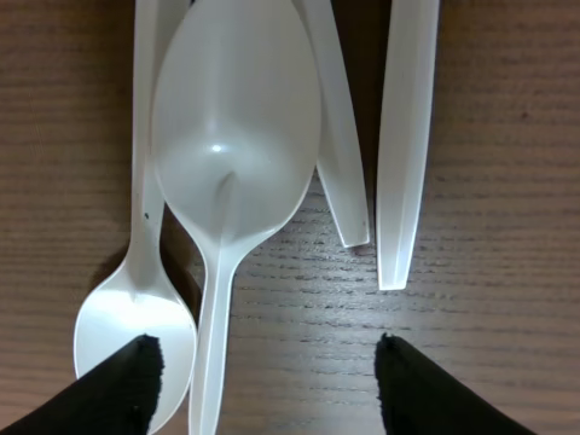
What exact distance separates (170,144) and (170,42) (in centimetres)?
2.2

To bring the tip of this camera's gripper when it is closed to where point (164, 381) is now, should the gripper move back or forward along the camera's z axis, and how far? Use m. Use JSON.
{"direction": "forward", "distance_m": 0.027}

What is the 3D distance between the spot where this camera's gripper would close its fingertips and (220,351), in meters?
0.037

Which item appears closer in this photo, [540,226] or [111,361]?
[111,361]

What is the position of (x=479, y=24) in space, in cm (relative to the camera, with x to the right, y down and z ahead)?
(4.0, -4.1, 8.6)

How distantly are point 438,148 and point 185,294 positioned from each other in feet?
0.267

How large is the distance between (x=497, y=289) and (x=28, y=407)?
6.78 inches

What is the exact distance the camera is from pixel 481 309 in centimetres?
12.2

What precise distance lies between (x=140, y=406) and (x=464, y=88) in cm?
10.2

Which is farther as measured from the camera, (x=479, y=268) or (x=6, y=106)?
(x=479, y=268)

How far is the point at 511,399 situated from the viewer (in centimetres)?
14.0

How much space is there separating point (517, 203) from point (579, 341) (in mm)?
57

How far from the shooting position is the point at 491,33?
0.285 feet

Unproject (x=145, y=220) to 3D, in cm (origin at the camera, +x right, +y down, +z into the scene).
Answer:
(-3.8, 0.1, 10.2)

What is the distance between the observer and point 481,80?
9.1cm

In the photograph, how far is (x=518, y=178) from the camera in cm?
10.2

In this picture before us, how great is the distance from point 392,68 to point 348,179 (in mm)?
28

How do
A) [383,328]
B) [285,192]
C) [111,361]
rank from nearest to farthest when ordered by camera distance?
[111,361]
[285,192]
[383,328]

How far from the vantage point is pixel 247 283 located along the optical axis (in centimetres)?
11.7

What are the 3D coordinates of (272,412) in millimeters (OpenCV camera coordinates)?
(-7, 72, 144)

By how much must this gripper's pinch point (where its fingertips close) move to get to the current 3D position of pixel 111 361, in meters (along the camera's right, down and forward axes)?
(-0.028, -0.005, -0.020)

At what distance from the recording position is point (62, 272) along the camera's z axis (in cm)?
11.5

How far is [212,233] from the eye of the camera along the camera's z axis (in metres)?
0.098

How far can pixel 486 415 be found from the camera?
65mm

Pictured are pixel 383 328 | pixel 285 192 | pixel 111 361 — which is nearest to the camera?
pixel 111 361

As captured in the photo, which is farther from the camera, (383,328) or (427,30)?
(383,328)

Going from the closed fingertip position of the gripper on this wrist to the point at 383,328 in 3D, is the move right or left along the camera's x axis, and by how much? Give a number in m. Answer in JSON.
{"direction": "right", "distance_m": 0.037}
